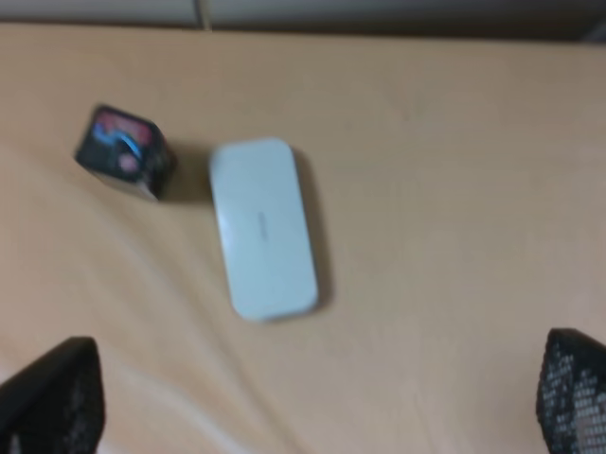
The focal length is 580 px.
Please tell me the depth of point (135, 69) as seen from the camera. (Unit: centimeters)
Roughly 45.3 cm.
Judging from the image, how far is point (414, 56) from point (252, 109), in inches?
Roughly 5.4 in.
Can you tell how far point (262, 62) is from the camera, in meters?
Roughly 0.460 m.
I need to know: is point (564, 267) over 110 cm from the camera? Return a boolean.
False
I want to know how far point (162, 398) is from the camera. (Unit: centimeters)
Roughly 42.0 cm.
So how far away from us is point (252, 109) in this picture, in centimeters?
Roughly 45.4 cm.
